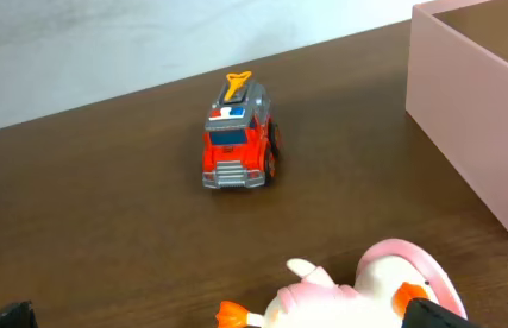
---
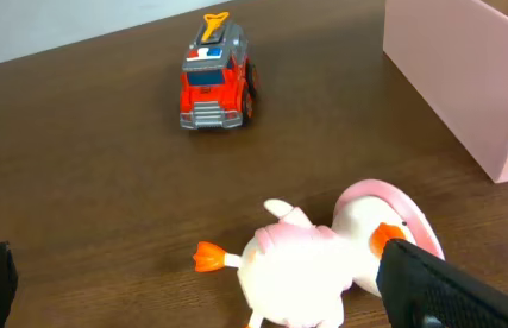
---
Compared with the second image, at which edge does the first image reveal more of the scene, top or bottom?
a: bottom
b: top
b
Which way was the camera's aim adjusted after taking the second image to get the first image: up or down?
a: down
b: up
b
